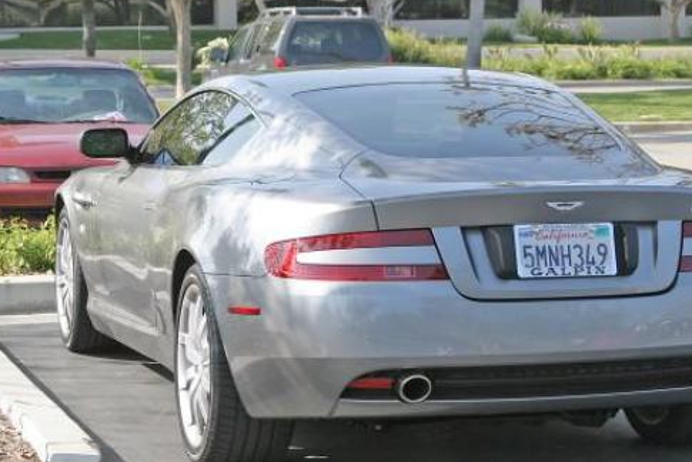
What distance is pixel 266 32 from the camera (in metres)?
26.0

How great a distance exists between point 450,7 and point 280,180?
66.3 meters

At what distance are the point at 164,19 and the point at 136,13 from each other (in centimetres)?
117

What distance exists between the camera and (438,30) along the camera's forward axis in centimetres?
7184

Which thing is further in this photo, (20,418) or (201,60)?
(201,60)

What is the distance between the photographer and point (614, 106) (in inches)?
1257

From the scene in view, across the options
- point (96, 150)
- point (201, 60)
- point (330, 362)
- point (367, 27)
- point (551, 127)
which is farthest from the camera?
point (201, 60)

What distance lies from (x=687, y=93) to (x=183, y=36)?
32.7ft

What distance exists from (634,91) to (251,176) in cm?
3039

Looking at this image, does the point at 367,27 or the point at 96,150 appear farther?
the point at 367,27

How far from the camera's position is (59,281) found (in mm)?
10015

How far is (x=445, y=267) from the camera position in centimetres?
623

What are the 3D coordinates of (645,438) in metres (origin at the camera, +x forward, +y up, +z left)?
(7.47, -0.86, -1.24)

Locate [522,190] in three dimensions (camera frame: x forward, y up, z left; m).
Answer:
(6.37, 0.14, -0.62)

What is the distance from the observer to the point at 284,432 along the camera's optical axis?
6.80 meters

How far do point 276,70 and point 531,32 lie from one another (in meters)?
59.0

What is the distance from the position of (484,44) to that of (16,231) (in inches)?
1986

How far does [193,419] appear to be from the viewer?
7118 millimetres

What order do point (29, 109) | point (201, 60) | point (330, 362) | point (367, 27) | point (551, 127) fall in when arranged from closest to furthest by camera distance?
point (330, 362) < point (551, 127) < point (29, 109) < point (367, 27) < point (201, 60)

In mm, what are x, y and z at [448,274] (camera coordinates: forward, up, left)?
(6223, -150, -353)

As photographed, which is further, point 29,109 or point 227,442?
point 29,109

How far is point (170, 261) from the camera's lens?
7.40m

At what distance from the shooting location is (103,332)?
9.03 m
